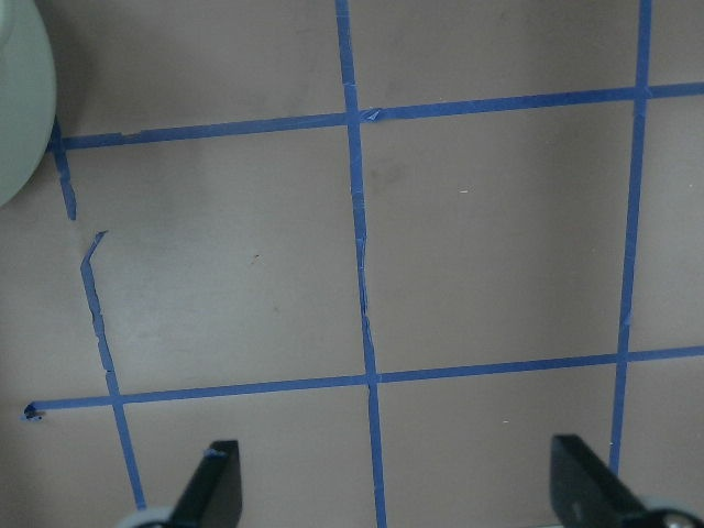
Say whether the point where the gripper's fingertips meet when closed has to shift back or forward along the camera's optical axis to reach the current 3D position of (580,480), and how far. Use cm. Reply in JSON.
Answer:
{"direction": "back", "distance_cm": 3.4}

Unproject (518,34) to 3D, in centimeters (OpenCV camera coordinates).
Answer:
(13.0, -18.3, 40.3)

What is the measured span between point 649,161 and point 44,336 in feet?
1.834

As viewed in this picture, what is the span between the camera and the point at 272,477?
517 millimetres

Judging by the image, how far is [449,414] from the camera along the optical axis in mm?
500

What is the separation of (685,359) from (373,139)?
365 mm

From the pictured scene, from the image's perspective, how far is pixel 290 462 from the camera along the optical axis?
51.3cm

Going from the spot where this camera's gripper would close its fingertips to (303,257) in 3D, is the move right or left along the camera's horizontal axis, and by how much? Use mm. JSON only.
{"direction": "left", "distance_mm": 57}

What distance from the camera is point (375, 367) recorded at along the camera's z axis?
1.588 feet

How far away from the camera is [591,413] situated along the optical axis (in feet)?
1.648

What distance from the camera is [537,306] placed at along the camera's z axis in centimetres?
46.9

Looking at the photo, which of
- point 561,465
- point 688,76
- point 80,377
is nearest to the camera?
point 561,465

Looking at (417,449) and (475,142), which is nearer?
(475,142)

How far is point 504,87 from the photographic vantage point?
414mm

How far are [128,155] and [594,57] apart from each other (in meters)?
0.389

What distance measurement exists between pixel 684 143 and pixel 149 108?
0.446 metres

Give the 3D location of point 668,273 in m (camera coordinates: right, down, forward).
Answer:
(0.285, 0.007, 0.462)

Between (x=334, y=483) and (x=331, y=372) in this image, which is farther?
(x=334, y=483)

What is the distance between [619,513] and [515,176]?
359mm

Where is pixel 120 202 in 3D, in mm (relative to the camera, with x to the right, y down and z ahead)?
(-199, -54, 436)

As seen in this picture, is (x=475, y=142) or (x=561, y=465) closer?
(x=561, y=465)

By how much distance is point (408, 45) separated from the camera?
404mm

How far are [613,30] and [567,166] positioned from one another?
0.360 feet

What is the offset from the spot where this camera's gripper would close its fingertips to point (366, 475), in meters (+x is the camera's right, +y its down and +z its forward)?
(0.001, 0.156, 0.358)

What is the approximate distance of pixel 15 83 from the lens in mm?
336

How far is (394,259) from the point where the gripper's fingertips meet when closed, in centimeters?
30.1

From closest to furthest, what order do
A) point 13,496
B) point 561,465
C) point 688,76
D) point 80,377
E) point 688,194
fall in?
point 561,465 < point 688,76 < point 688,194 < point 80,377 < point 13,496
